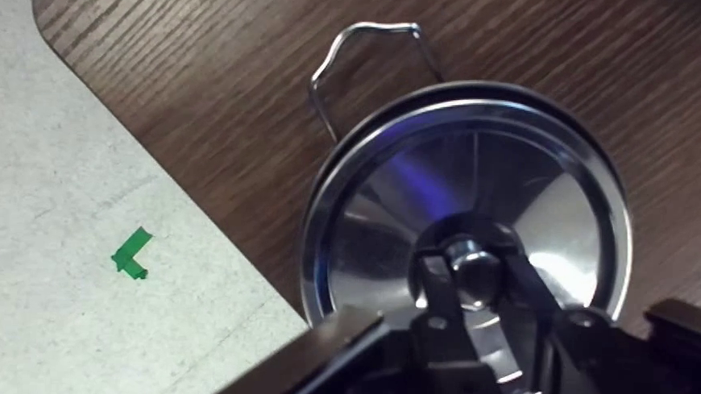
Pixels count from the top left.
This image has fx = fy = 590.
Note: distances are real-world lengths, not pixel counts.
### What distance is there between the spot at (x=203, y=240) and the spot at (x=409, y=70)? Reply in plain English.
79.5 cm

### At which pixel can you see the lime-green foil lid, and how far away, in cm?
I can't spot any lime-green foil lid.

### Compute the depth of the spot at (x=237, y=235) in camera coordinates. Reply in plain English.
Roughly 20.2 cm.

